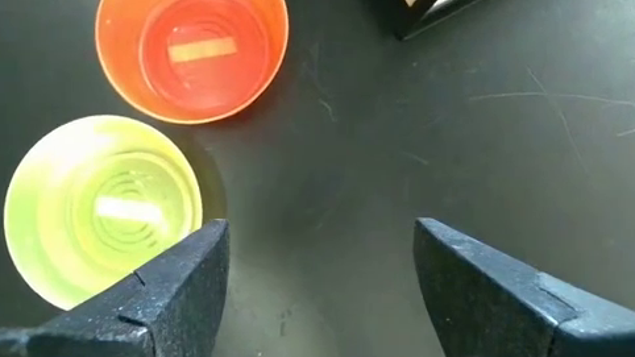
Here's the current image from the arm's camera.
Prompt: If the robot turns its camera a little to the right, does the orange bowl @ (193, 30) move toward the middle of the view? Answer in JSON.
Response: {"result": "no"}

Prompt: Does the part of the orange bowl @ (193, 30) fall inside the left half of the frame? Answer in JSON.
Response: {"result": "yes"}

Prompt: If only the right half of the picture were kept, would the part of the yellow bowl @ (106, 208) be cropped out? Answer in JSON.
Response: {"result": "yes"}

